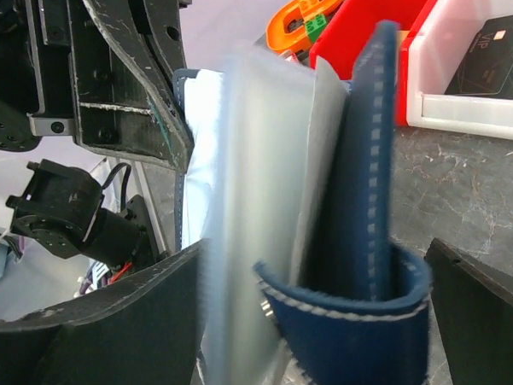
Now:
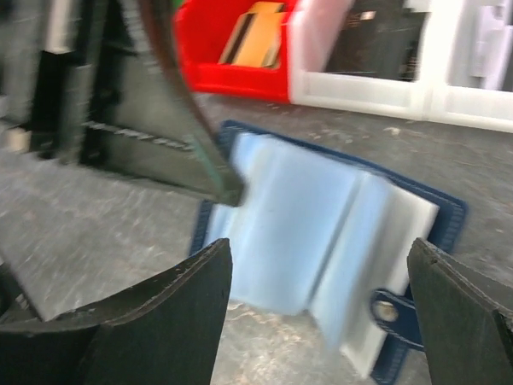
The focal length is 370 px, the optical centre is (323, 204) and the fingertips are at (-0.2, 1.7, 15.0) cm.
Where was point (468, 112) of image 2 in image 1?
out of view
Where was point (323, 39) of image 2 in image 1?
[448, 62]
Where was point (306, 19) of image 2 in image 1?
[427, 42]
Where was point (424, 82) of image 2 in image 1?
out of view
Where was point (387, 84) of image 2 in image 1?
[510, 105]
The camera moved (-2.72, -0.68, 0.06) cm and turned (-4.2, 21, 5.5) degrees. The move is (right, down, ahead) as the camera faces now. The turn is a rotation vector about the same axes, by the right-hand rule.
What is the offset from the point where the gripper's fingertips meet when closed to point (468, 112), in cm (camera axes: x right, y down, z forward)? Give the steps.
Same point in image 1: out of view, so can't triangulate
Depth: about 28.1 cm
Right of the camera = (x - centre x) * depth / focal length = (468 - 323) * 28.1 / 370 = 11.0 cm
Down from the camera = (y - centre y) * depth / focal length = (112 - 204) * 28.1 / 370 = -7.0 cm
From the fingertips = (right, down, depth) - fingertips = (11.0, -7.0, 28.1) - (-0.2, 1.7, 15.0) = (11.2, -8.7, 13.1) cm
Between the fingers? no
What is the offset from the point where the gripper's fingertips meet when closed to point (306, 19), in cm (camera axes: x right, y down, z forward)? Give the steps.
Same point in image 1: (427, 42)
Lens distortion: small
With the camera's turn undone = (427, 42) rotated by (4.2, -21, -5.5) degrees = (273, 10)
Disparity in x = 273 - 306 = -33 px
Pixels from centre = 273 - 323 = -50 px
Depth = (focal length * move right - pixels from centre * move ahead) / disparity = (370 * (-2.72) - (-50) * 0.06) / (-33) = (-1006.4 - (-3)) / (-33) = -1003.4 / (-33) = 30.4 cm
Right of the camera = (x - centre x) * depth / focal length = (306 - 323) * 30.4 / 370 = -1.4 cm
Down from the camera = (y - centre y) * depth / focal length = (19 - 204) * 30.4 / 370 = -15.2 cm
From the fingertips = (right, down, depth) - fingertips = (-1.4, -15.2, 30.4) - (-0.2, 1.7, 15.0) = (-1.2, -16.9, 15.4) cm
Between the fingers? no
